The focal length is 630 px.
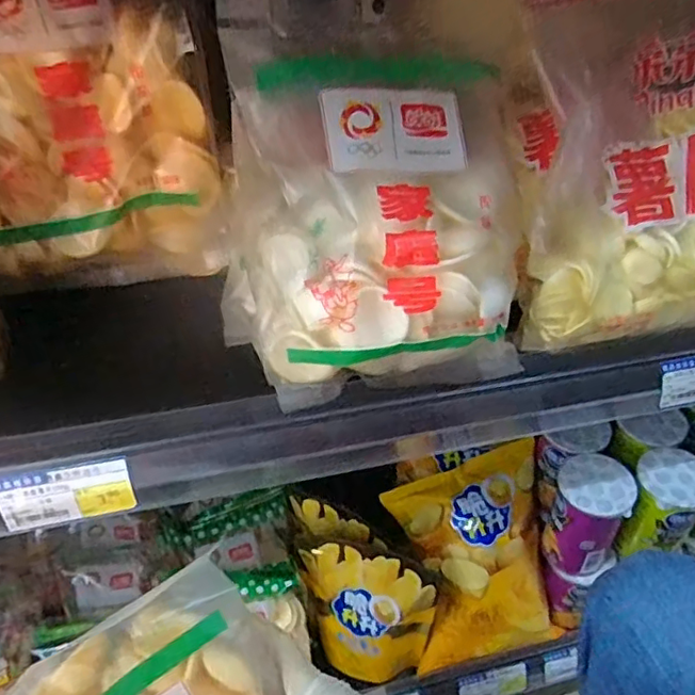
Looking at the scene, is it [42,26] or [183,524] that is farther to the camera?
[183,524]

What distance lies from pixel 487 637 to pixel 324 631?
0.166 m

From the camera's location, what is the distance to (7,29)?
1.340ft

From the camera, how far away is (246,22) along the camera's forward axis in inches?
14.77

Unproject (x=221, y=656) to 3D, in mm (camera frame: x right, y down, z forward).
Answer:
(-73, 179, 365)

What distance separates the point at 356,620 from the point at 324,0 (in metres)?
0.520

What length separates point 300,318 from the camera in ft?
1.255

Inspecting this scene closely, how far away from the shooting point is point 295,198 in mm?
393

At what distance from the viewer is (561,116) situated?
0.369 metres

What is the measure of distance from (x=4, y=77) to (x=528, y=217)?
1.089ft

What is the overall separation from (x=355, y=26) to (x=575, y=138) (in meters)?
0.142

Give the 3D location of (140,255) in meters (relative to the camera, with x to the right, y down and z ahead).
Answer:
(-0.157, -0.070, 0.508)

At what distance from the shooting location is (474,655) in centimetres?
60.4

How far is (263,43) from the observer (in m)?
0.378

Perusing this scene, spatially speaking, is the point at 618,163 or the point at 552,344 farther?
the point at 552,344

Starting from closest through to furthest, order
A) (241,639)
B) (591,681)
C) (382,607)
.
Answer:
(241,639) → (591,681) → (382,607)

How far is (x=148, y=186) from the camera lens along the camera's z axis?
46.8 cm

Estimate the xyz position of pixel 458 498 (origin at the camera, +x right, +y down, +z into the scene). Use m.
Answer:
(0.110, 0.148, 0.603)

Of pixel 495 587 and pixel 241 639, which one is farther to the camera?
pixel 495 587

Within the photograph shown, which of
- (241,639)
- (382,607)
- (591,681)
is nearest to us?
(241,639)

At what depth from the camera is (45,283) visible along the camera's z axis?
48.5 cm

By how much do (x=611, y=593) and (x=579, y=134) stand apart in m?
0.308

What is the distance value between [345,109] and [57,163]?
0.212 m
